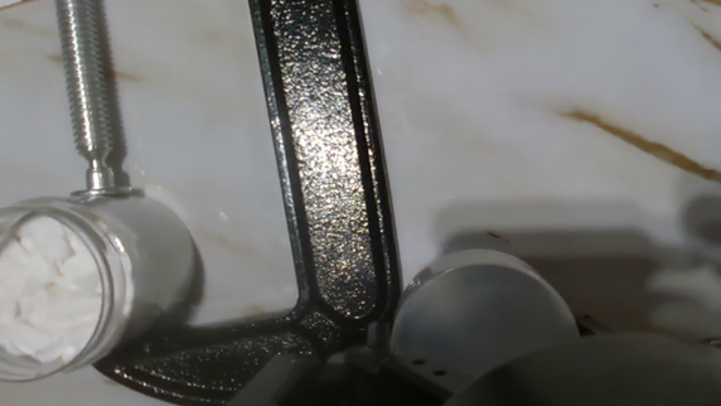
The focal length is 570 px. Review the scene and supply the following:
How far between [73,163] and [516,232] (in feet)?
0.69

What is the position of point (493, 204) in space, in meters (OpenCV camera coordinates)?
(0.062, 0.001, 0.265)

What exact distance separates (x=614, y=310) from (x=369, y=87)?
6.04 inches

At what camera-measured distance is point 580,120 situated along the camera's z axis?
10.30 inches

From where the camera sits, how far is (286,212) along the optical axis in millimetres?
258

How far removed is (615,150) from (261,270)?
6.89 inches

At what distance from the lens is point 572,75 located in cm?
26.1

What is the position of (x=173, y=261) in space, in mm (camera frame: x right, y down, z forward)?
(-81, 25, 251)

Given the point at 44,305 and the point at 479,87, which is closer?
the point at 44,305

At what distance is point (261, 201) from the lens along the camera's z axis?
10.68 inches

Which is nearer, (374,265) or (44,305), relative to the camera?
(44,305)

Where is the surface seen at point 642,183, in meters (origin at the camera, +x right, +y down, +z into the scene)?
(0.131, -0.009, 0.261)

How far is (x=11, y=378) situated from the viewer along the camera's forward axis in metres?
0.20

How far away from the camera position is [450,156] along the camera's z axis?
0.27 meters

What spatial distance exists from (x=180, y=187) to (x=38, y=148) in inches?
2.76

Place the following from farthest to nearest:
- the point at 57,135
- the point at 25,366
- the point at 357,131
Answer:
the point at 57,135, the point at 357,131, the point at 25,366

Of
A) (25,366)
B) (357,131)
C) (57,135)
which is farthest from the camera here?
(57,135)

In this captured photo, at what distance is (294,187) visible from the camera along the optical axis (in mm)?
257

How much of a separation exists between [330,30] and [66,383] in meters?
0.21

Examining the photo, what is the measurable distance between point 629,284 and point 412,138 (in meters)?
0.12

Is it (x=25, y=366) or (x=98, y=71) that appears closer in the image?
(x=25, y=366)

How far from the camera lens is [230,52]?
0.27 meters

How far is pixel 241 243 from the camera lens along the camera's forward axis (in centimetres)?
27.3
